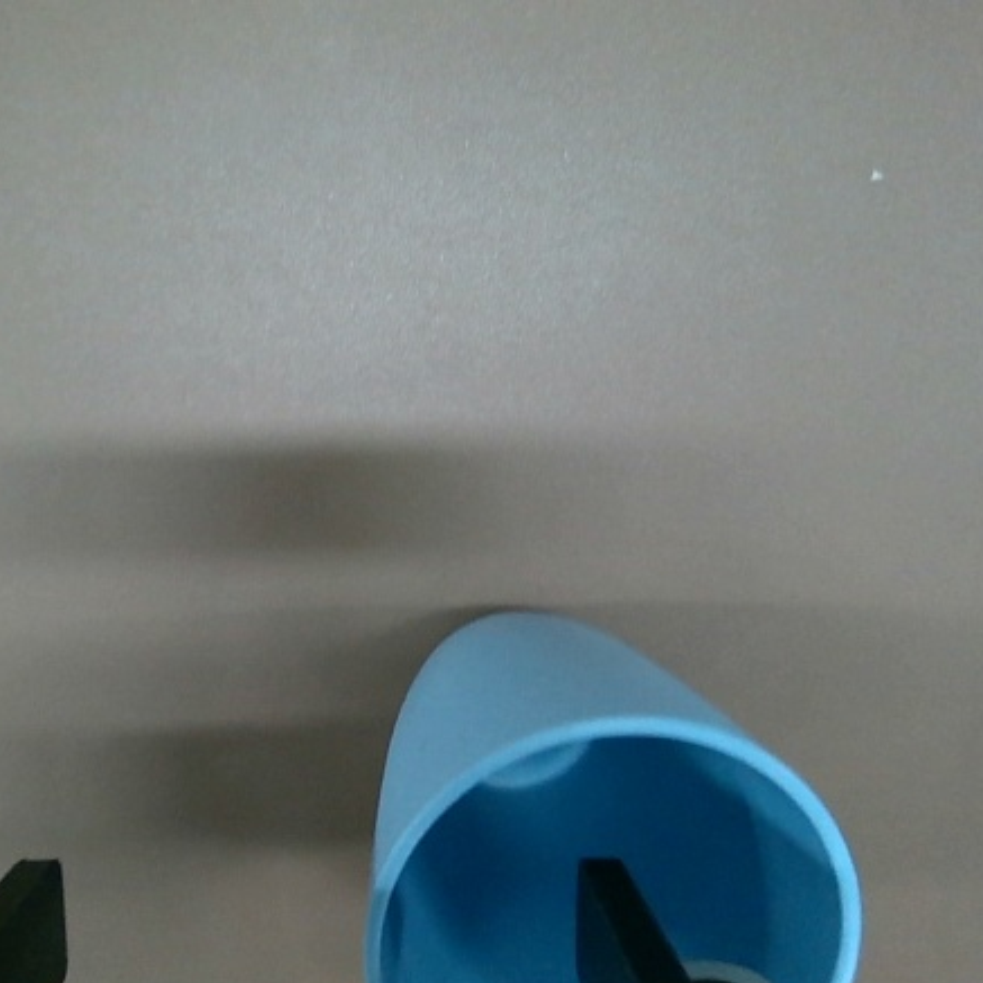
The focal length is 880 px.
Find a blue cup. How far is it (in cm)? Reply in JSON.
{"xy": [734, 853], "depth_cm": 18.5}
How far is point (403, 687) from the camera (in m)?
0.243
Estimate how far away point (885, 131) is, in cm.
21.0
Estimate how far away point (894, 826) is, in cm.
25.3
